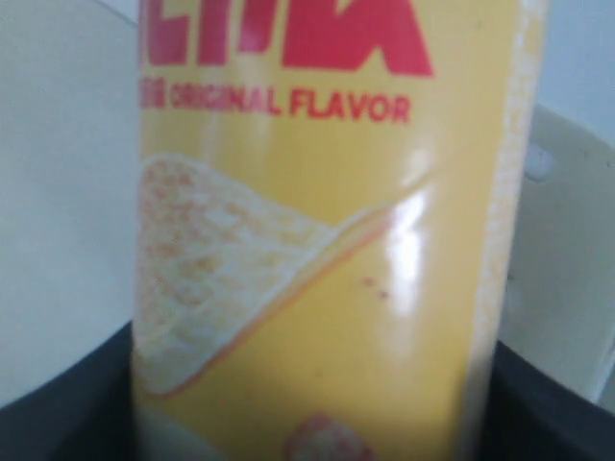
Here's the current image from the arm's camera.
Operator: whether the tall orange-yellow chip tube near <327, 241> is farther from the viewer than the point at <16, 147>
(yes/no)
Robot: No
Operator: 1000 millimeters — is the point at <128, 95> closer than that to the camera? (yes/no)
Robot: Yes
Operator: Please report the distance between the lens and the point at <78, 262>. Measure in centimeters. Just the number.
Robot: 37.6
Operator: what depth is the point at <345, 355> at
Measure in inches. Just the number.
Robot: 2.6
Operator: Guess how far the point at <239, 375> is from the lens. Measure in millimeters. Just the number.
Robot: 67
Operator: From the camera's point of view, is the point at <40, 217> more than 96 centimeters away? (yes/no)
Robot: No
